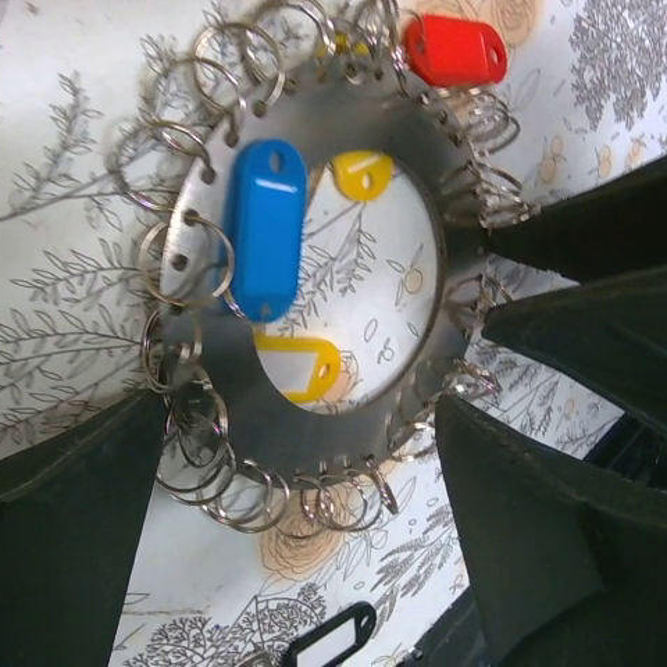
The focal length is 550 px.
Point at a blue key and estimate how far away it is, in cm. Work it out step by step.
Position in the image: (267, 204)
Edge pixels: (260, 323), (270, 141)
Apparent size = √((270 − 260)² + (323 − 141)²) = 182 px
Real size ≈ 4.9 cm
Distance from the camera = focal length × real size / apparent size = 550 × 4.9 / 182 = 14.8 cm
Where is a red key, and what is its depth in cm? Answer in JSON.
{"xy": [453, 52], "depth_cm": 17.7}
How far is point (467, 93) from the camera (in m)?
0.196
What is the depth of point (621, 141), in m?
0.263
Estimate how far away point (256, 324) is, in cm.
16.3
